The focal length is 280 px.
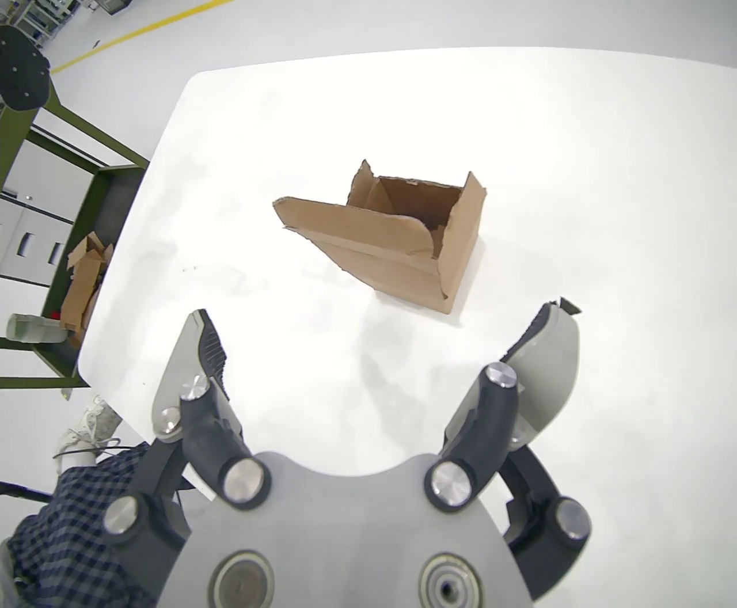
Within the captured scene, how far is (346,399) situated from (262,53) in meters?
1.740

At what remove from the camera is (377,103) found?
0.322 m

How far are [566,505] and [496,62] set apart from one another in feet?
1.261

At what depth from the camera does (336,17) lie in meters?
1.183

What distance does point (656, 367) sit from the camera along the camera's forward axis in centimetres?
19.1

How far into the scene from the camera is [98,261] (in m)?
0.796

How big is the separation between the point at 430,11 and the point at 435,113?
1.241 meters

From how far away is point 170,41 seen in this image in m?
1.620

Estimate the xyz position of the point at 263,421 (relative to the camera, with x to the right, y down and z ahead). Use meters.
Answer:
(-0.113, 0.142, 0.306)

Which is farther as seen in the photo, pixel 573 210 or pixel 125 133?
pixel 125 133

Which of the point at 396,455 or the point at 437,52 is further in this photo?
the point at 437,52

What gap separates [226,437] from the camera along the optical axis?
71 mm

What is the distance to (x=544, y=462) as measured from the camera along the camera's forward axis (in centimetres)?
20.8

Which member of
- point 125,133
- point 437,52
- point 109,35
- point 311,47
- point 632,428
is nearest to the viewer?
point 632,428

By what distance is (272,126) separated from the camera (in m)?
0.376

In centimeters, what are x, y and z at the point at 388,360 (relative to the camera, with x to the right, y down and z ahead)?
(2.5, 6.3, 26.8)

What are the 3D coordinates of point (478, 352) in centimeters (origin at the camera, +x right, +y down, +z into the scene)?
(10.2, 4.9, 24.0)

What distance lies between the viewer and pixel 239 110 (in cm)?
40.7

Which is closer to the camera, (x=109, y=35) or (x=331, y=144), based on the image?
(x=331, y=144)

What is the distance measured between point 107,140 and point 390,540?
1040 mm

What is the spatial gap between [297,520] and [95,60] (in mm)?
3638

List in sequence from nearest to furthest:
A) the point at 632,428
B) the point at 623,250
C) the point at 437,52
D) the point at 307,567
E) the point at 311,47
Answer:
the point at 307,567 → the point at 632,428 → the point at 623,250 → the point at 437,52 → the point at 311,47

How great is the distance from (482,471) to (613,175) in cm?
28.9
